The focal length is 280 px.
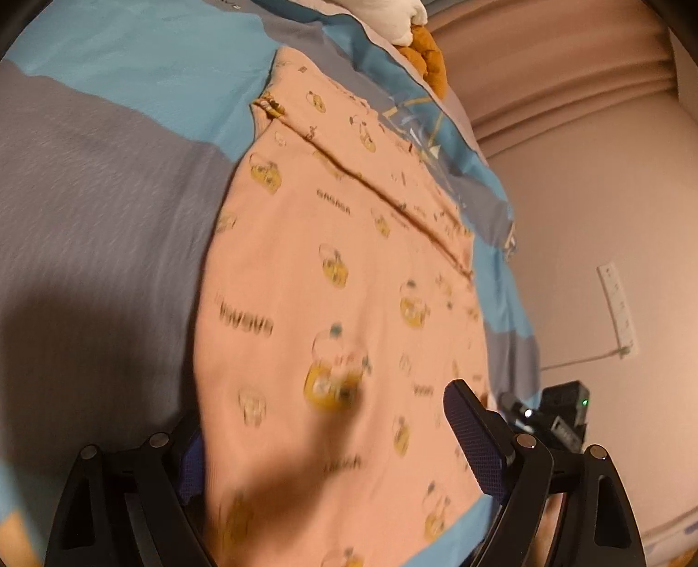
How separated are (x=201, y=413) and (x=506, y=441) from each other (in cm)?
10.0

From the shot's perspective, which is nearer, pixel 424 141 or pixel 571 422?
pixel 571 422

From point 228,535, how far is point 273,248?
128 millimetres

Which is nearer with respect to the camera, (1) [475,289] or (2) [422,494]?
(2) [422,494]

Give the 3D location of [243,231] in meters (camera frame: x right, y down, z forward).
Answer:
(-0.048, -0.025, 0.123)

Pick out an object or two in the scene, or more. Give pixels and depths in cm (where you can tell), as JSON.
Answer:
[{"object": "bedspread", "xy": [94, 220]}, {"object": "power strip", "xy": [618, 307]}, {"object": "small orange garment", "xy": [347, 276], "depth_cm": 17.6}]

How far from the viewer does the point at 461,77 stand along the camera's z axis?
96.5 cm

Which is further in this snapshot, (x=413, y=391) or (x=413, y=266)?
(x=413, y=266)

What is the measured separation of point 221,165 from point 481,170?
0.62m

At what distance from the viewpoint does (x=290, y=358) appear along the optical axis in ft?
0.40

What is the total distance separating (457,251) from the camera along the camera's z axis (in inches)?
15.08

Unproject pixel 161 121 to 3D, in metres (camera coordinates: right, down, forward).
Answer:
(-0.097, -0.088, 0.107)

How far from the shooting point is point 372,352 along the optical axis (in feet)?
0.55

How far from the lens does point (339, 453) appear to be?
11.8 centimetres

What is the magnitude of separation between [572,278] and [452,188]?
834 millimetres

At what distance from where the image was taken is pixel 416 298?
0.24 meters

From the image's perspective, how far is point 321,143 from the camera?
0.669ft

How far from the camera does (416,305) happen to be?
0.776 feet
